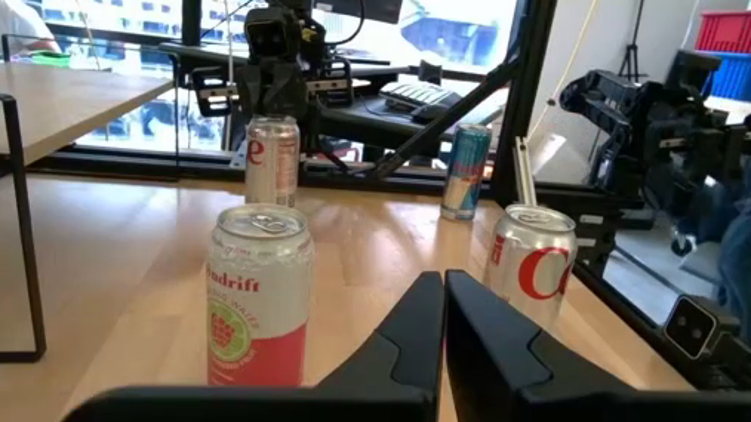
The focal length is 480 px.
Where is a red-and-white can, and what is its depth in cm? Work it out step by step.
Pixel: (532, 253)
Edges: (491, 251), (569, 275)
Apparent size = √((569 − 491)² + (275 − 251)²) = 82 px
True size ≈ 6.0 cm
Distance from the camera = focal length × true size ÷ apparent size = 480 × 6.0 ÷ 82 = 35.1 cm
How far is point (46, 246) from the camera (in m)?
0.465
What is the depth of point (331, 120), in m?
1.008
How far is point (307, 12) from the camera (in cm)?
60.0
